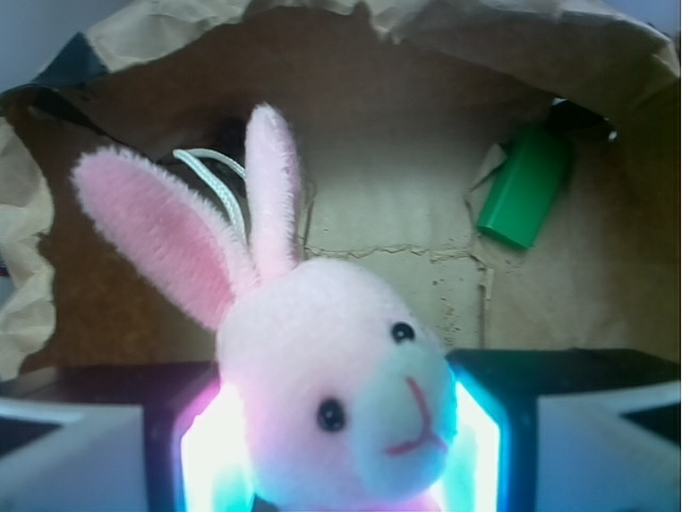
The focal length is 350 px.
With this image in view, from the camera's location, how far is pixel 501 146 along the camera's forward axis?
0.198m

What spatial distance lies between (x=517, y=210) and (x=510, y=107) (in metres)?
0.069

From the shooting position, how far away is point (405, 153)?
21.7cm

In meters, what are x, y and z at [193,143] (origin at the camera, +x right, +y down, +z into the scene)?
(-0.081, -0.072, 0.214)

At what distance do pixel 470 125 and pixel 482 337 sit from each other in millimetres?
129

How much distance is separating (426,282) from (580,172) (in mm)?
112

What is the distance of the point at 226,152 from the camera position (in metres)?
0.210

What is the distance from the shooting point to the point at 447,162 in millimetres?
213

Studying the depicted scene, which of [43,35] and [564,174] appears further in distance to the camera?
[43,35]

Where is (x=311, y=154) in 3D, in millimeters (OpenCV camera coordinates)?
(-8, -68, 223)

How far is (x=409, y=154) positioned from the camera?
8.52 inches

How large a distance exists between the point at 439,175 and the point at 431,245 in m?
0.044

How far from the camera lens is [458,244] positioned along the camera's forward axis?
0.209m

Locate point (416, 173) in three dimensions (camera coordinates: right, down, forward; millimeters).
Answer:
(56, -53, 215)

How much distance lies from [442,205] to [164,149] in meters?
0.175

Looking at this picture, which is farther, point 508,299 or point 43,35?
point 43,35

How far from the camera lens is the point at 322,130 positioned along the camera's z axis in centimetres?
22.2

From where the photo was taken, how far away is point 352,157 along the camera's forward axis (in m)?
0.220

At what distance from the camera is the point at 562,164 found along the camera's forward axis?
187mm

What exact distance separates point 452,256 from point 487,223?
3.0 cm
